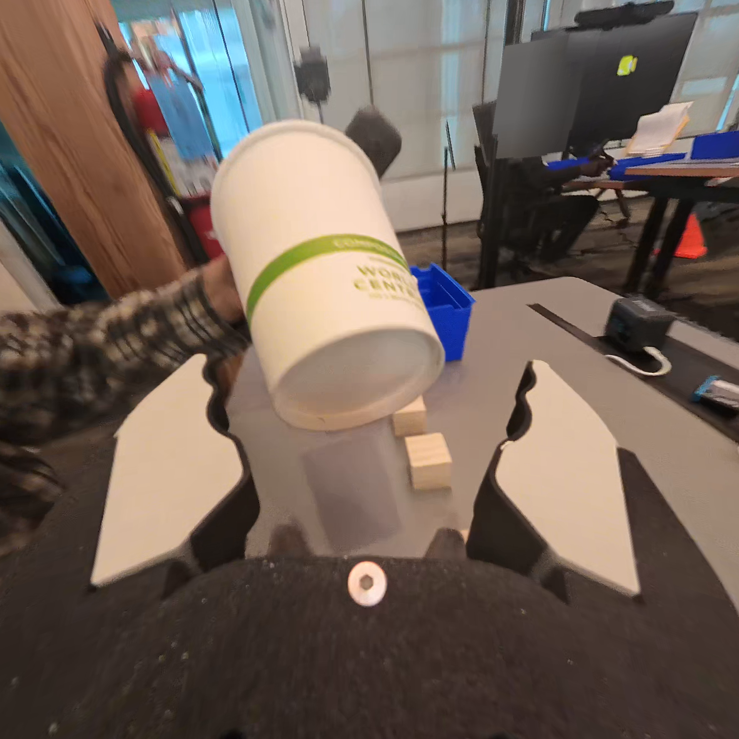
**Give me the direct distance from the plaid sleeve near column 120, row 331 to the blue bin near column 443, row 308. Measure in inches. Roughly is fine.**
Close to 15 in.

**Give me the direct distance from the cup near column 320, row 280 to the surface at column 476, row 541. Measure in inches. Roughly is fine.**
Close to 10 in.

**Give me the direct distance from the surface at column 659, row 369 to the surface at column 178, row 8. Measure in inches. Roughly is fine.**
Close to 213 in.

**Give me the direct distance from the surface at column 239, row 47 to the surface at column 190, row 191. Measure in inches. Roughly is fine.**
Close to 179 in.

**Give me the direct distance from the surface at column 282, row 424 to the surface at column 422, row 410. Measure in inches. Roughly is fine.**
Close to 8 in.

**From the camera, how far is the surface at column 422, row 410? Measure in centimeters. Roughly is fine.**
Roughly 36 cm from the viewpoint.

